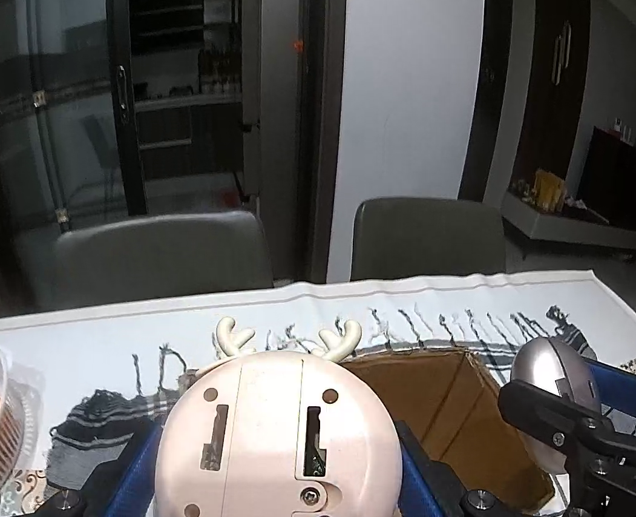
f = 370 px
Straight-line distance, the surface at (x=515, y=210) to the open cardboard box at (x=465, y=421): 104.9 in.
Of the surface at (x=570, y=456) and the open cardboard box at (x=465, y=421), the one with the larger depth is the open cardboard box at (x=465, y=421).
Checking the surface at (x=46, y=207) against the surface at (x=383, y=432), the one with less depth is the surface at (x=383, y=432).
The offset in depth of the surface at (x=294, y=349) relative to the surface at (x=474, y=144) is -89.8 in.
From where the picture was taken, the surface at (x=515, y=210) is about 98.9 in away.
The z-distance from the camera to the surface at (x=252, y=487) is 3.0 in.
